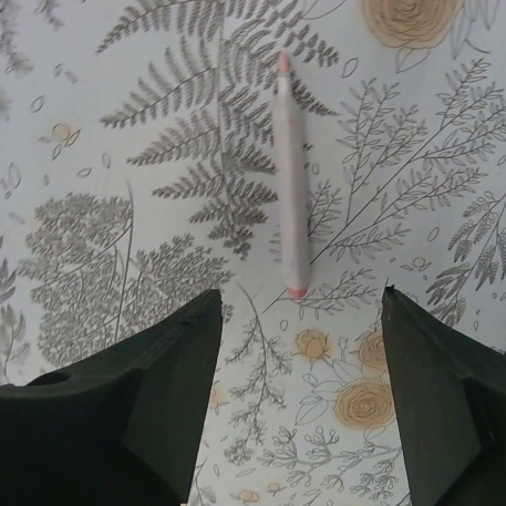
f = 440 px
How much reach is still needed along the approach axis to get level with the white-pink pen?
~7.3 cm
How far is the white-pink pen laterally from where the fingertips are?
Left: 0.6 cm
